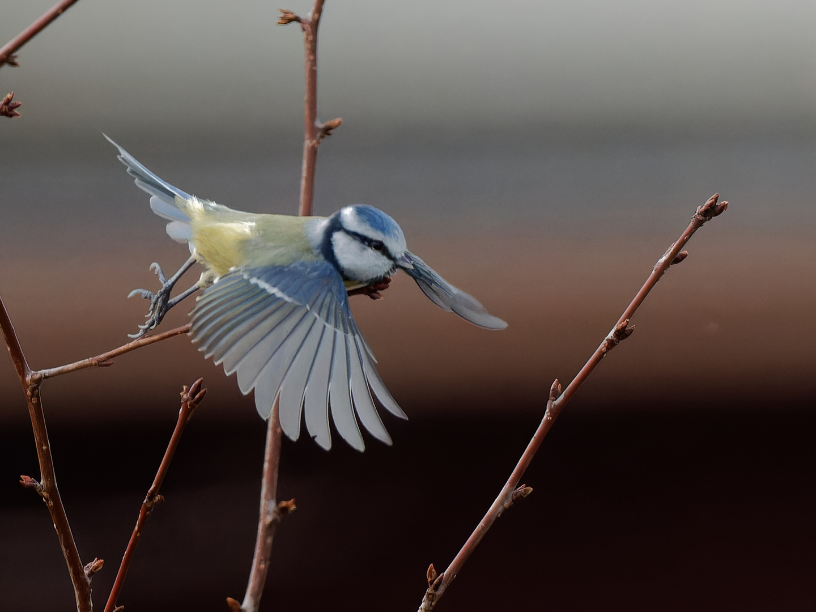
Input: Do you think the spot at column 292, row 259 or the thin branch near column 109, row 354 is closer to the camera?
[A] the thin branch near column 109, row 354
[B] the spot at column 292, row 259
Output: A
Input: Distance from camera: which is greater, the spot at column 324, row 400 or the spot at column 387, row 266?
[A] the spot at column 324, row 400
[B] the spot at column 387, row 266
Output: B
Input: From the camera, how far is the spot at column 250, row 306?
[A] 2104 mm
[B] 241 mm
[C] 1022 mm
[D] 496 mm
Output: D
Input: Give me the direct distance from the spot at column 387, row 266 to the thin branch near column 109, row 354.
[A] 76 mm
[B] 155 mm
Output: B
